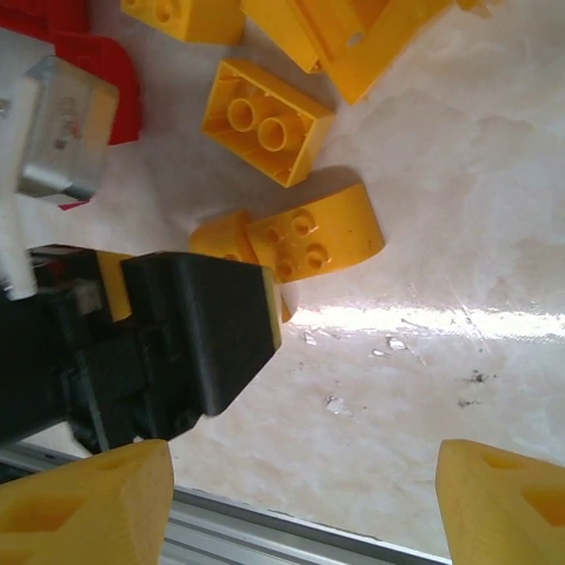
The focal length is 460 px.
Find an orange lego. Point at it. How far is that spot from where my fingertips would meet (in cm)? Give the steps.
Where the fingertips would meet: at (304, 462), depth: about 9.3 cm
Orange lego: at (271, 124), depth: about 18.9 cm
Forward = object depth - fingertip depth = 18.9 - 9.3 = 9.6 cm
Right of the fingertips: about -1.3 cm
Down from the fingertips: about -10.2 cm
Straight-line distance = sqrt(forward^2 + right^2 + down^2) = sqrt(9.6^2 + (-1.3)^2 + (-10.2)^2) = 14.1 cm
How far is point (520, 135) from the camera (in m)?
0.169
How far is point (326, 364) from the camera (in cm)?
25.3
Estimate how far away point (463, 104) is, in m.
0.174
